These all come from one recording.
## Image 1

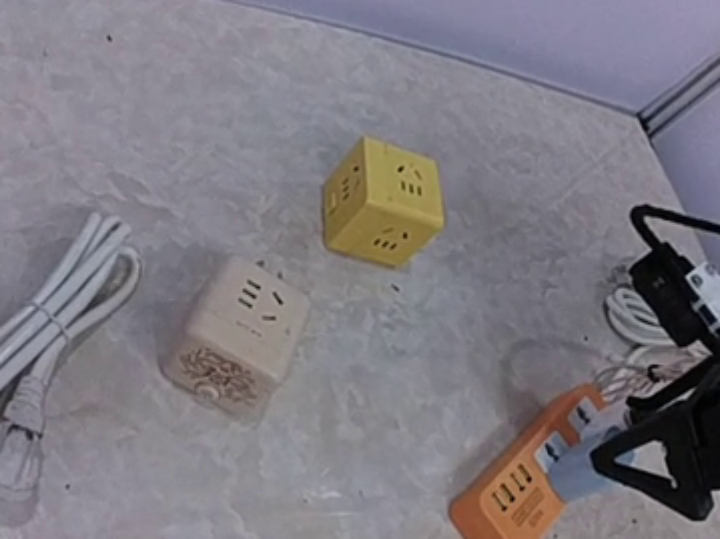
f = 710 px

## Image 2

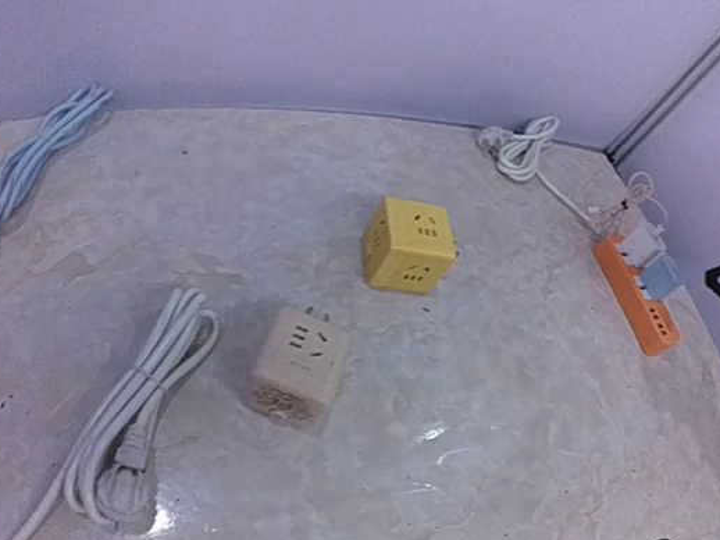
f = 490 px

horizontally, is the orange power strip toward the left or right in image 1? Right.
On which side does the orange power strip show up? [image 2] Right.
